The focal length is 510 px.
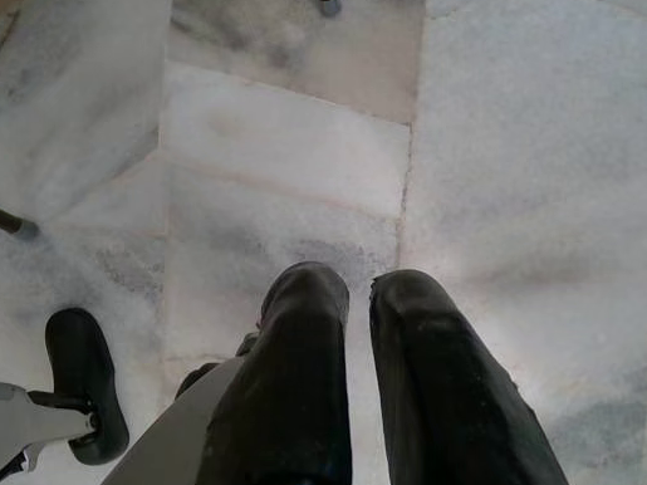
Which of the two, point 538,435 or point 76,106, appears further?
point 76,106

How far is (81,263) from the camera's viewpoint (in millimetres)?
639

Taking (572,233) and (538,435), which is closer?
(538,435)

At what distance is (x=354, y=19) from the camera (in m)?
0.631

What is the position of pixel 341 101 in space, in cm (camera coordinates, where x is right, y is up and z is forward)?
(2.1, 17.4, 63.1)

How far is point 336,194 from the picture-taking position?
0.630 meters

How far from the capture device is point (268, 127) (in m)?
0.633

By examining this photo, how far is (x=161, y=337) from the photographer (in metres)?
0.635

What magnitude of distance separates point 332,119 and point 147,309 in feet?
1.090

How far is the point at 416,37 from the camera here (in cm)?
62.9

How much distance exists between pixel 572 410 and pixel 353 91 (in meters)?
0.484

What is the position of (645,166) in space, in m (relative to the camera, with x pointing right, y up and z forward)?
(0.398, 0.094, 0.624)

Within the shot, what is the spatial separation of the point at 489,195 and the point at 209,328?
38.7cm

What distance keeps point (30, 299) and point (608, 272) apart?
2.395 ft

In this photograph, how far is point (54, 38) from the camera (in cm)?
64.5

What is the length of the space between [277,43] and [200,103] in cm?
12.1

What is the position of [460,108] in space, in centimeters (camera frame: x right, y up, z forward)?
(16.9, 16.5, 62.7)

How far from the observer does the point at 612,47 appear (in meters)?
0.625

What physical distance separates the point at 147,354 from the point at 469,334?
629mm

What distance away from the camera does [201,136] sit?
636 mm
